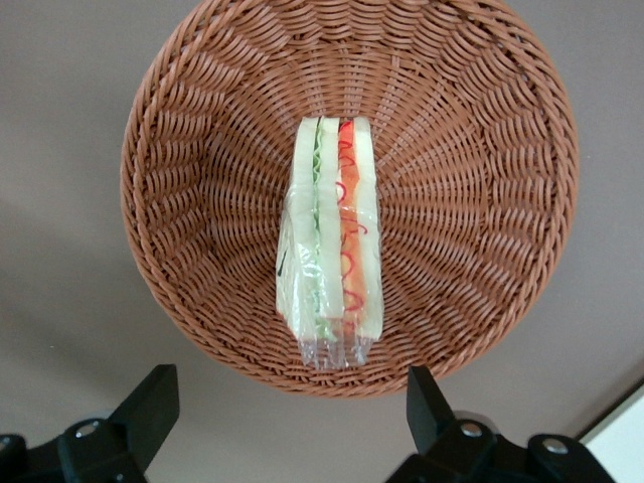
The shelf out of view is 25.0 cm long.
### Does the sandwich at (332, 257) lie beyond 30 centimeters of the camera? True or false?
false

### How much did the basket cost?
Can't tell from the photo

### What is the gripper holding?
Nothing

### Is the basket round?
Yes, it is

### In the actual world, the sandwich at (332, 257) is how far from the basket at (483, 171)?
14.7 centimeters

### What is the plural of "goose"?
Geese

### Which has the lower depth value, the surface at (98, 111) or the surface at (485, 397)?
the surface at (98, 111)

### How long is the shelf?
The shelf is 25.0 cm long.

